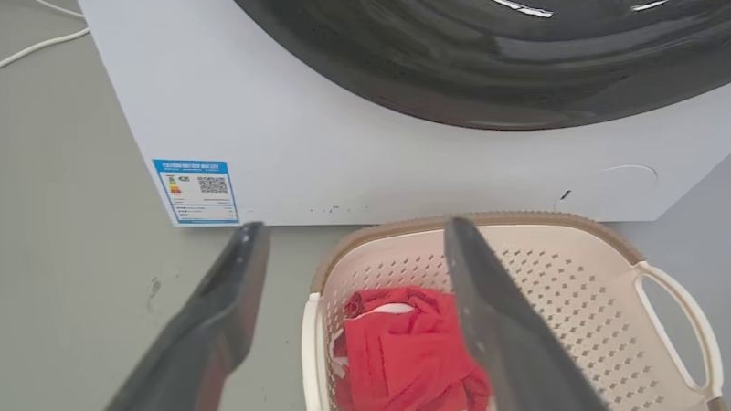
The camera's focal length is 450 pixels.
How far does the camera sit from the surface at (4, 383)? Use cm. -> 44.1 centimeters
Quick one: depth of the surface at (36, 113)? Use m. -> 0.669 meters
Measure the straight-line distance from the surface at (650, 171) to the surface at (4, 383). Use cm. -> 72.1 centimeters
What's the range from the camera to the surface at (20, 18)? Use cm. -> 81.7 centimeters
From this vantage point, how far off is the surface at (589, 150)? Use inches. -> 18.1 inches
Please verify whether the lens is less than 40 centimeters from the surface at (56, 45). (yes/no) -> no
